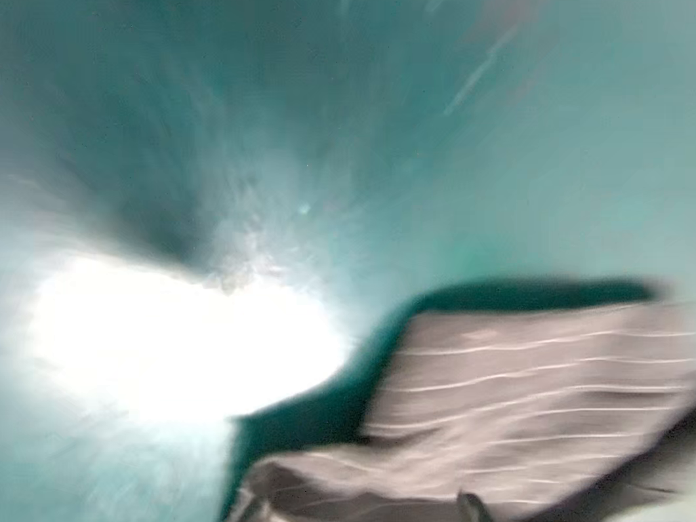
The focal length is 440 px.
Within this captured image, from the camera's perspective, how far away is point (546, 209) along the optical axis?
0.14 m

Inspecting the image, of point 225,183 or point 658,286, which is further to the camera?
point 658,286

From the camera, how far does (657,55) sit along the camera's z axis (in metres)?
0.13

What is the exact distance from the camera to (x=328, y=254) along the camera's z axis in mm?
121

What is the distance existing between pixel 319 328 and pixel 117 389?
5.5 cm

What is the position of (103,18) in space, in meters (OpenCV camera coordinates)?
(-0.043, -0.040, 0.082)

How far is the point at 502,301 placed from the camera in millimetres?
156

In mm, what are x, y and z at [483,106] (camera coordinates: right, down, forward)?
(36, -38, 118)

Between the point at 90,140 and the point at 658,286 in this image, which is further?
the point at 658,286

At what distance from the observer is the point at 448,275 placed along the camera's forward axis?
0.14 metres

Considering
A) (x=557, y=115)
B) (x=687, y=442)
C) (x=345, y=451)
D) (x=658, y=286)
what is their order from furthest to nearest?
(x=687, y=442), (x=658, y=286), (x=345, y=451), (x=557, y=115)

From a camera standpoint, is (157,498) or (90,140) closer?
(90,140)

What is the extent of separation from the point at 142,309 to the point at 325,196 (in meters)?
0.05

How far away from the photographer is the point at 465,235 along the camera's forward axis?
0.14 metres

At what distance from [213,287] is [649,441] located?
232mm

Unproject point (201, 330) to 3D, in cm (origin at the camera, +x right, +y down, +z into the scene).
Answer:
(-3.9, 1.7, 11.7)

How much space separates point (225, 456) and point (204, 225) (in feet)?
0.25

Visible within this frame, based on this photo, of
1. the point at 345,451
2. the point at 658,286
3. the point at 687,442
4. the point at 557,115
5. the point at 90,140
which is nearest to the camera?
the point at 90,140

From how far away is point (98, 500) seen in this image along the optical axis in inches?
5.14

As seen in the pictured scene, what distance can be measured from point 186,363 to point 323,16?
3.43 inches

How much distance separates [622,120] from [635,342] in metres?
0.10

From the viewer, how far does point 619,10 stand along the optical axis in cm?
12.0

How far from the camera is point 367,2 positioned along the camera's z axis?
96mm
